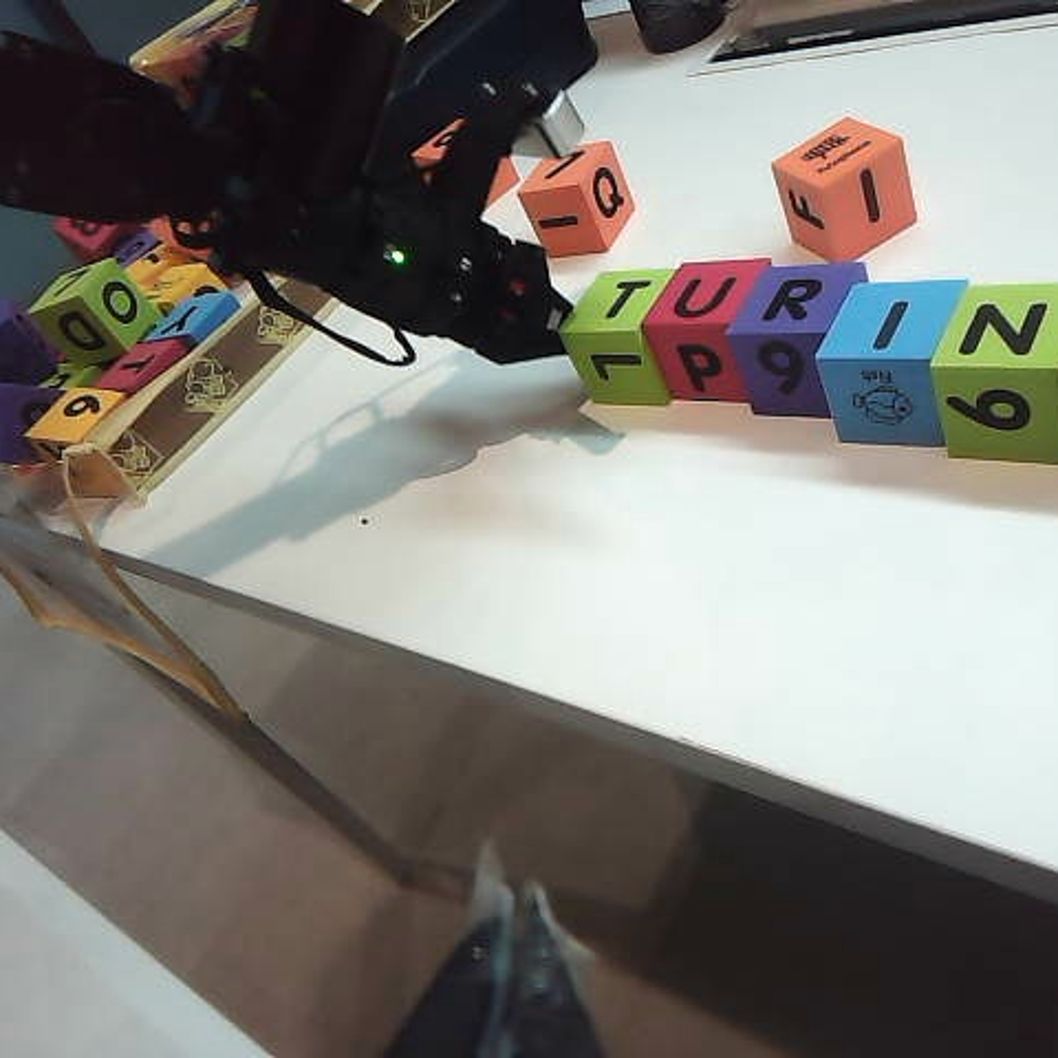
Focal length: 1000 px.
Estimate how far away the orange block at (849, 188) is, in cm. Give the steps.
Actual span: about 7.3 cm
Endpoints: (788, 223), (905, 157)
Span in pixels = sqrt((905 - 788)^2 + (223 - 157)^2) = 134 px
Distance from the camera = focal length * actual span / span in pixels = 1000 * 7.3 / 134 = 54.5 cm
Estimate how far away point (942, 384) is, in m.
0.401
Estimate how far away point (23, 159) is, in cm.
36.6
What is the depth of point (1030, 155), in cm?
55.6
